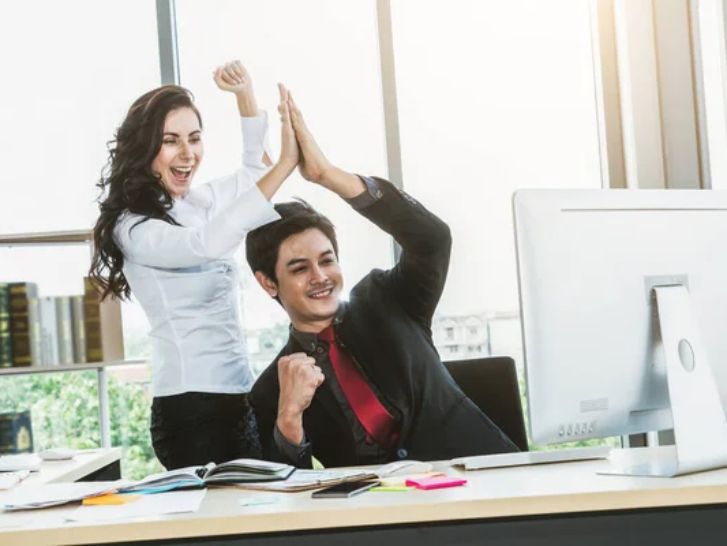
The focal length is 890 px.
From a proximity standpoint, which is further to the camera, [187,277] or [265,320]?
[265,320]

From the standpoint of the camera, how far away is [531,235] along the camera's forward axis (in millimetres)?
1523

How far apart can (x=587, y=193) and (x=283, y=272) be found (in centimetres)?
138

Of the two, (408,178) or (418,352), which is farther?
(408,178)

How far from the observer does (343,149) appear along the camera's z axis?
350 centimetres

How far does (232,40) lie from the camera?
141 inches

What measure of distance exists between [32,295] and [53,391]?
0.48m

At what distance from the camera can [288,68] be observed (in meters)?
3.55

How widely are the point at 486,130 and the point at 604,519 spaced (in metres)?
2.29

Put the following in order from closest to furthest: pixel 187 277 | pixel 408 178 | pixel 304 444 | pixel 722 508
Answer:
1. pixel 722 508
2. pixel 304 444
3. pixel 187 277
4. pixel 408 178

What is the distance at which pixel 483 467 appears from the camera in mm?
1758

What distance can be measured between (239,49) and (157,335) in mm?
1394

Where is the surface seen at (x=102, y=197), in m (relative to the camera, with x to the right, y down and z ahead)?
(-1.07, -0.31, 3.61)

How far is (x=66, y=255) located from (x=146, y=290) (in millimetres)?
1029

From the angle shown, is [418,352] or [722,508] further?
[418,352]

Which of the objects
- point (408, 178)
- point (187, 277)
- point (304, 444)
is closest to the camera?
point (304, 444)

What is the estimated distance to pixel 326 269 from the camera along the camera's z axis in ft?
9.07

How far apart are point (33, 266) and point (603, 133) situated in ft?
7.65

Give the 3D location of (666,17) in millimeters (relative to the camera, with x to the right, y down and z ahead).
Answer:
(1063, -898, 3117)

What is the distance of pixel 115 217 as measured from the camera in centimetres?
280

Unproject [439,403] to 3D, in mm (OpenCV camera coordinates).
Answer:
(210, 358, 2433)

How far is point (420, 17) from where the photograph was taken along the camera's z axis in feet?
11.6

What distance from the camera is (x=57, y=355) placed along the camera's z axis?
331 cm
